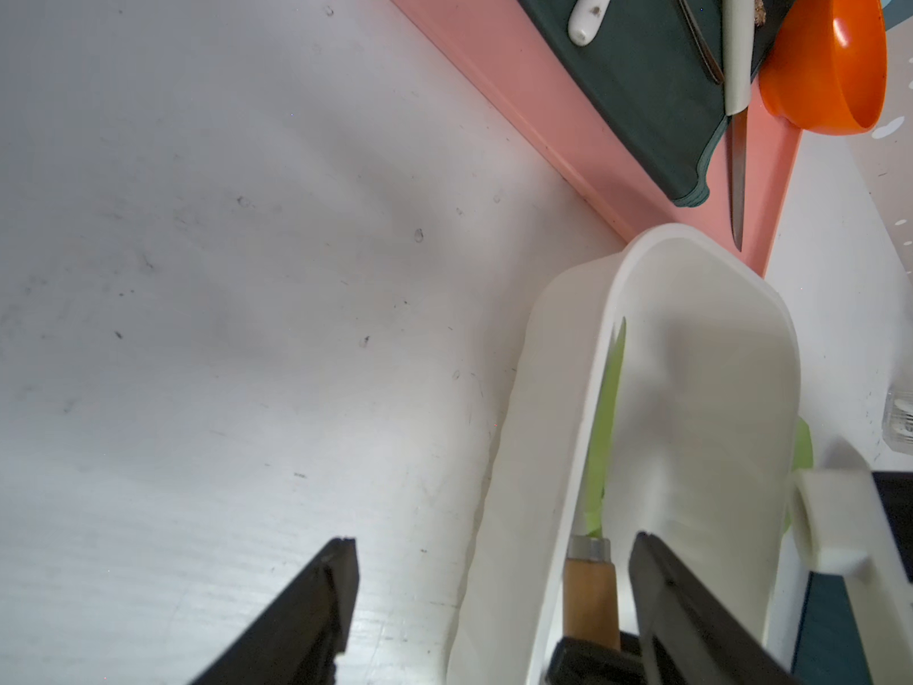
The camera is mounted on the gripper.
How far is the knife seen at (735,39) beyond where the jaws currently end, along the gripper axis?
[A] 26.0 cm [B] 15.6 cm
A
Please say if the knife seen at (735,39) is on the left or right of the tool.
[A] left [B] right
B
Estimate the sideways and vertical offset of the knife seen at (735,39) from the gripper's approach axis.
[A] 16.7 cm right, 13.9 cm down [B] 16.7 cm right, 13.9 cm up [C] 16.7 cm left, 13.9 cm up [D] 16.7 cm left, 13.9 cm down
B
